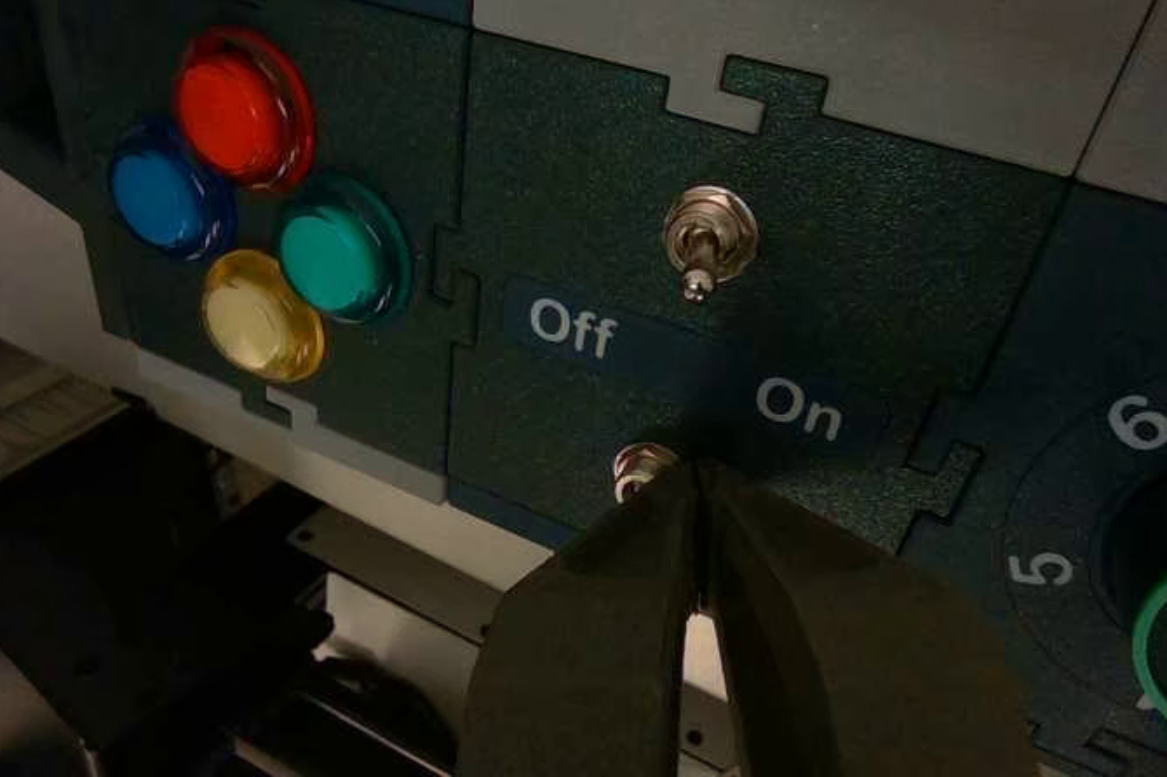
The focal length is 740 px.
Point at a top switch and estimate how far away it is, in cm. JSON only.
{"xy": [706, 248], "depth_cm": 12.5}
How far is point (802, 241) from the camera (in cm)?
12.4
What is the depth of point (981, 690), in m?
0.070
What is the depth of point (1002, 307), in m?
0.116
